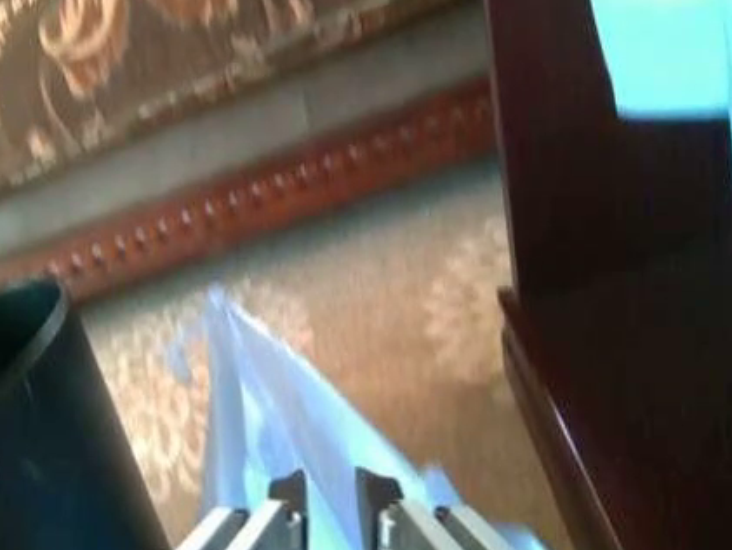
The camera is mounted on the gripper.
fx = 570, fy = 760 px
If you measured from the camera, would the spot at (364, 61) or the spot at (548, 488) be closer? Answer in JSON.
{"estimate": "spot at (548, 488)"}
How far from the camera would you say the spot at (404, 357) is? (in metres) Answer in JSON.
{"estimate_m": 0.685}
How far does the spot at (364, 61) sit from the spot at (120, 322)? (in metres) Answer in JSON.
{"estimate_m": 0.540}
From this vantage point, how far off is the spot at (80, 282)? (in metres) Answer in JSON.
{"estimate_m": 0.897}
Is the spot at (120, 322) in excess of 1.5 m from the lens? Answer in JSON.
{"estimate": false}
